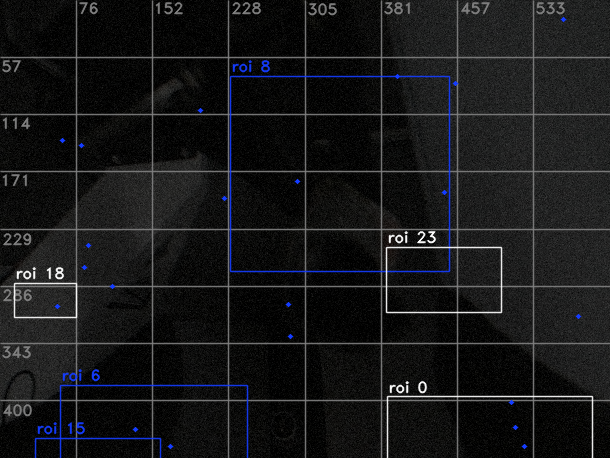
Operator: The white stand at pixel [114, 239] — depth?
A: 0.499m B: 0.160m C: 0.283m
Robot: A
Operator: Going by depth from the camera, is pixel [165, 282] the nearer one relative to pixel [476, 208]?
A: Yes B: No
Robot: B
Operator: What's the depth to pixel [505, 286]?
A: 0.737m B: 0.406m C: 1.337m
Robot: B
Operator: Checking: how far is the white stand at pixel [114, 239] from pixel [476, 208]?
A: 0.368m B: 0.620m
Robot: A
